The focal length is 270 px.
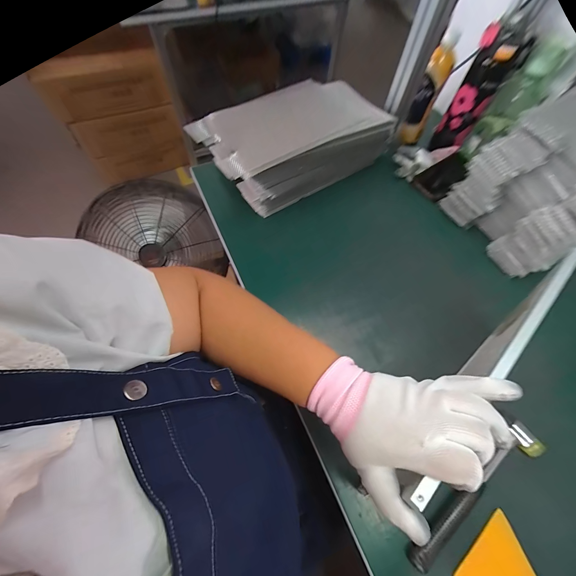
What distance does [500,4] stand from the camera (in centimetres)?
56.0

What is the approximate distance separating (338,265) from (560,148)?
390 millimetres

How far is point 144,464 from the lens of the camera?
16.5 centimetres

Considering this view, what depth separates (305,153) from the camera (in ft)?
1.71

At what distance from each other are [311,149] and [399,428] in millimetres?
492

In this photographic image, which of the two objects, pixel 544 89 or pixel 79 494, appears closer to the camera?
pixel 79 494

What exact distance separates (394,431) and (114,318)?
226 mm

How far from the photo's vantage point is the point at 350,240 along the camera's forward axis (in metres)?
0.62

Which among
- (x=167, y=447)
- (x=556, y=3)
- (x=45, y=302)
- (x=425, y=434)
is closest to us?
(x=45, y=302)

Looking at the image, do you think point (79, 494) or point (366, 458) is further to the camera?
point (366, 458)

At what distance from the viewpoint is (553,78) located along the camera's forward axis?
22.33 inches

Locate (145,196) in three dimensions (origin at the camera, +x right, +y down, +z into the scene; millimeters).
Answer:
(-433, -279, 819)

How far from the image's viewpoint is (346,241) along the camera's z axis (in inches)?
24.40

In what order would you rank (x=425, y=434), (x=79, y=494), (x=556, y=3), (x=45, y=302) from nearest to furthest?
(x=79, y=494) → (x=45, y=302) → (x=425, y=434) → (x=556, y=3)

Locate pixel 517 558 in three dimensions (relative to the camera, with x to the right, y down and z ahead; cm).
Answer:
(27.3, 32.1, 32.3)

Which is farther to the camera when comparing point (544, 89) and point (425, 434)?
point (544, 89)

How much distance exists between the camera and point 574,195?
0.41 metres

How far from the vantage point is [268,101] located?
25.26 inches

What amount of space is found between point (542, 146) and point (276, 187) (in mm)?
427

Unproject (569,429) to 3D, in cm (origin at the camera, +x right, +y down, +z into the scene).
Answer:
(42.3, 21.2, 41.2)

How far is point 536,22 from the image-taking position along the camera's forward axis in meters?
0.57

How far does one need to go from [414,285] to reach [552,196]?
271 mm

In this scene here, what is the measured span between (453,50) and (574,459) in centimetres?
78.4
